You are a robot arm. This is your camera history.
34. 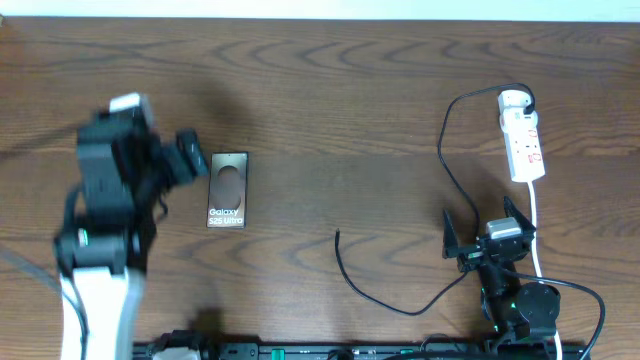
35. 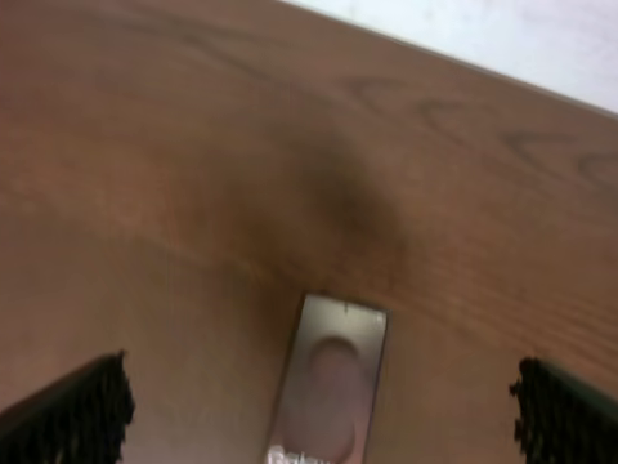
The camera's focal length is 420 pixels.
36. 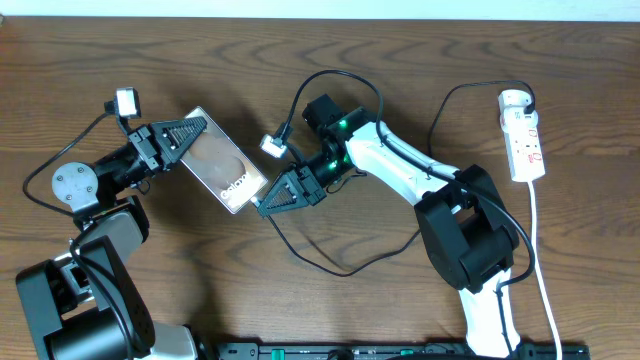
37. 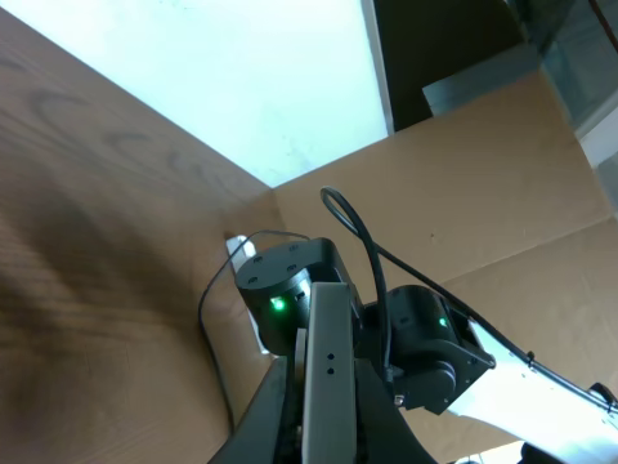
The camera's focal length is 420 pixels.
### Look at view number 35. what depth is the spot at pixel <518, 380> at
36.5 cm.

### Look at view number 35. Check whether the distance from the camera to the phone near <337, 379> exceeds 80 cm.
No.

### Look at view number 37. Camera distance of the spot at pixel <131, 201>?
51.6 cm.

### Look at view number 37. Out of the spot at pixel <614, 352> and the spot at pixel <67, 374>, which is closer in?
The spot at pixel <67, 374>.

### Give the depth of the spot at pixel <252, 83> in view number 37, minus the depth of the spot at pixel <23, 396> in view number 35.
38.1 cm.

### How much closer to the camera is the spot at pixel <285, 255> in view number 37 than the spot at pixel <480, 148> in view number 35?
16.9 cm.

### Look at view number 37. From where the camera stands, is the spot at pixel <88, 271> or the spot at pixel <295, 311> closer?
The spot at pixel <295, 311>.

